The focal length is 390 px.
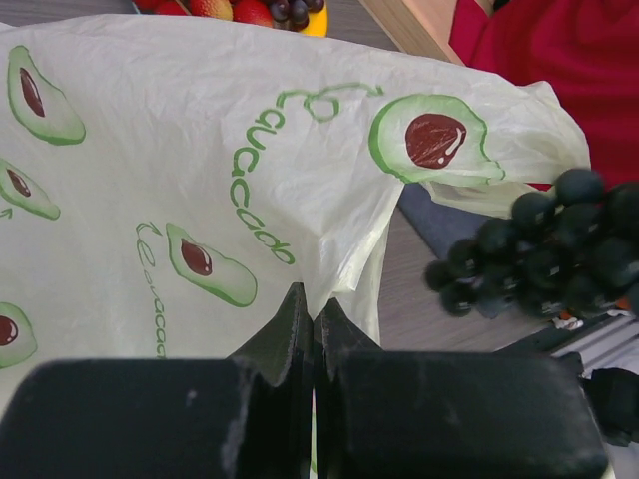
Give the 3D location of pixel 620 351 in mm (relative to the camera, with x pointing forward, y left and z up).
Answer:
(703, -545, -200)

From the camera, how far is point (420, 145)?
0.143 m

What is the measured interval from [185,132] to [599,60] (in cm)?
53.5

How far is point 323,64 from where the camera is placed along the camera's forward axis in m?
0.156

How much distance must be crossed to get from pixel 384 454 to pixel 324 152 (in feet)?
0.412

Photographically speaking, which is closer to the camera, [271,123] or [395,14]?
[271,123]

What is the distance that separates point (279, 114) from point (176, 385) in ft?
0.430

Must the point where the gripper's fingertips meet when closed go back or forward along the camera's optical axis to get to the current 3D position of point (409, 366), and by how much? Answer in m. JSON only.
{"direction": "back", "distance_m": 0.116}

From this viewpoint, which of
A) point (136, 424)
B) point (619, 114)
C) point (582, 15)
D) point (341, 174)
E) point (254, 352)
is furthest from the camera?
point (582, 15)

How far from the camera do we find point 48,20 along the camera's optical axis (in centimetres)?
34.8

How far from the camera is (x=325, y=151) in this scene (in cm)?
14.5

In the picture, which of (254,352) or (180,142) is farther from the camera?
(180,142)

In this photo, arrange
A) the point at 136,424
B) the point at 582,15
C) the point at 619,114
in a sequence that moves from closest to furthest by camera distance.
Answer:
the point at 136,424, the point at 619,114, the point at 582,15

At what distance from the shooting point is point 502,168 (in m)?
0.152

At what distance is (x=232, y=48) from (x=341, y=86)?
2.08 inches

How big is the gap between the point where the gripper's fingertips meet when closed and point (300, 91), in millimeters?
77

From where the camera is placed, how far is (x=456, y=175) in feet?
0.486

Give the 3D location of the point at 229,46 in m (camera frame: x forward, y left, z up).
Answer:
(0.166, 0.039, 0.083)

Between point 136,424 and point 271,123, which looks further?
point 271,123

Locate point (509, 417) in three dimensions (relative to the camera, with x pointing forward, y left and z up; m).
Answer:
(0.031, -0.015, -0.014)

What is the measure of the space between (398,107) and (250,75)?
0.061 m

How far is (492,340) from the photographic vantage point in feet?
1.825

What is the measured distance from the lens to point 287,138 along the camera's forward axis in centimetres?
14.6

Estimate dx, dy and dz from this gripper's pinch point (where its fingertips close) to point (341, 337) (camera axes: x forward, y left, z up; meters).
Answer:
(-0.060, -0.008, -0.004)

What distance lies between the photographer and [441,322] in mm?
519

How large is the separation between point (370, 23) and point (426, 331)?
1.367 feet

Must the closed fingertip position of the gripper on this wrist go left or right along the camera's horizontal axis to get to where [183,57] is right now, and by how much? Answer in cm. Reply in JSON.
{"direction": "left", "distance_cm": 5.5}
